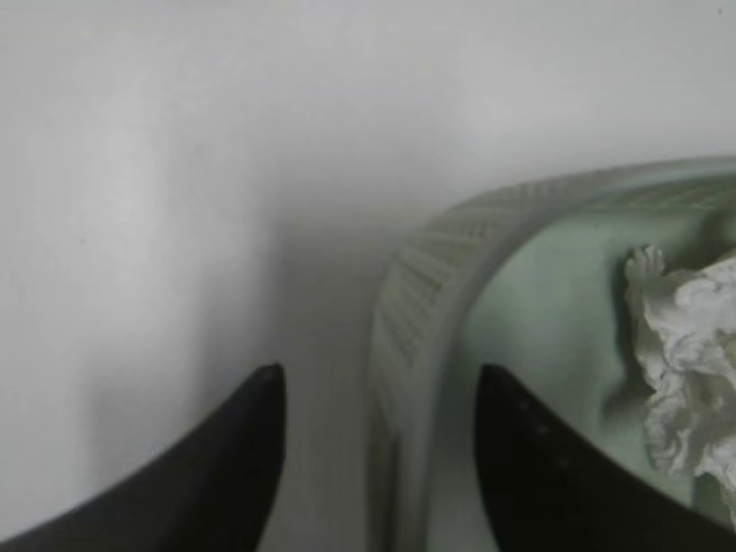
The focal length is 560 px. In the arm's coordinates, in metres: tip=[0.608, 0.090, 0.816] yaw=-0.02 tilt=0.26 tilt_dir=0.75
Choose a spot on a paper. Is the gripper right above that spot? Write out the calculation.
Paper: pixel (689, 358)
Going straight down, the gripper lands at: (347, 337)
Offset right in the picture: about 0.094 m
Offset up in the picture: about -0.002 m
Picture right, in the arm's axes = (cos(yaw), sin(yaw)) = (cos(-0.02), sin(-0.02)) = (1.000, -0.020)
Picture up, in the arm's axes = (-sin(yaw), cos(yaw)) = (0.020, 1.000)
Move = offset right * picture right + offset up * picture up = 0.094 * (1.000, -0.020) + (-0.002) * (0.020, 1.000) = (0.094, -0.004) m
Target = tip + move = (0.608, 0.090) + (0.094, -0.004) = (0.702, 0.086) m
Distance to move = sqrt(0.094^2 + (-0.004)^2) = 0.094 m
Lined up (within 0.02 m)? 0.094 >= 0.02, so no
